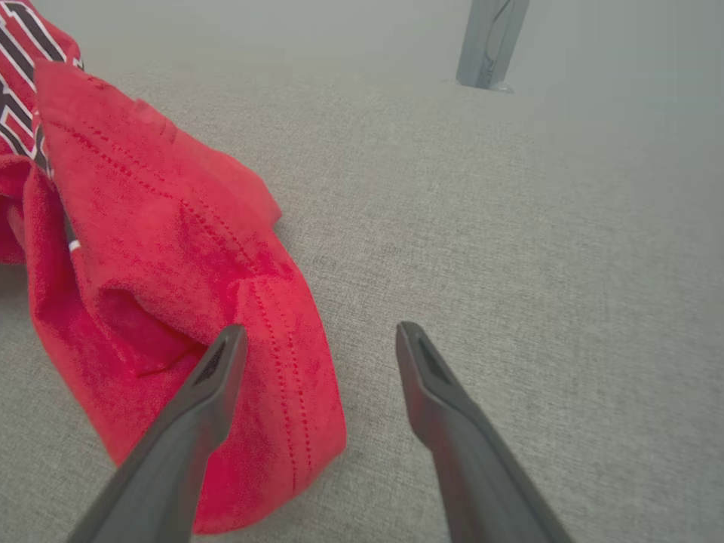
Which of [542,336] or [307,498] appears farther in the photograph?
[542,336]

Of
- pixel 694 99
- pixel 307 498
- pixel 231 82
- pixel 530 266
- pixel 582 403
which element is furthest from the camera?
pixel 694 99

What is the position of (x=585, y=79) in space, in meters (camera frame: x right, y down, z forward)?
(0.313, -0.270, 0.578)

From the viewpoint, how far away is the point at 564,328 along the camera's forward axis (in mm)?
173

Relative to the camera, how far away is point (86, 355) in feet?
0.372

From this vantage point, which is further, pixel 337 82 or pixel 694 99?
pixel 694 99

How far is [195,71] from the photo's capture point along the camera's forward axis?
33.6cm

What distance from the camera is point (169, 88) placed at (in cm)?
30.8

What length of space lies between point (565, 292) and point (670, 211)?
102 mm

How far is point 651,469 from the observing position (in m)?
0.139

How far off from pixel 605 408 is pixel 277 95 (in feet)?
0.968

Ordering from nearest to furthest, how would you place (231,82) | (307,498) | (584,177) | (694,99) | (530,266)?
(307,498) < (530,266) < (584,177) < (231,82) < (694,99)

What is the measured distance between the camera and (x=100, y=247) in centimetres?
9.6

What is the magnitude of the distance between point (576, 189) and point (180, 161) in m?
0.220

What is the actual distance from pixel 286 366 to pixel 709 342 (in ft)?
0.613

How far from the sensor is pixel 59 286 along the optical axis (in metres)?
0.112

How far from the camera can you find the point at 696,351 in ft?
0.561

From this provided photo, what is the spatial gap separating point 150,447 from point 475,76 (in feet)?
2.229

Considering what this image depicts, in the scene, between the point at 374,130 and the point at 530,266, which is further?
the point at 374,130

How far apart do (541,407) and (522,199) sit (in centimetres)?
12.3

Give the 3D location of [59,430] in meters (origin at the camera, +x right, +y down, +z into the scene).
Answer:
(-0.126, 0.066, 0.135)

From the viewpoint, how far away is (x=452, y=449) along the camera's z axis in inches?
2.73

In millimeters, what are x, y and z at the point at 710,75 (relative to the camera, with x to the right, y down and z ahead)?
(449, -253, 528)
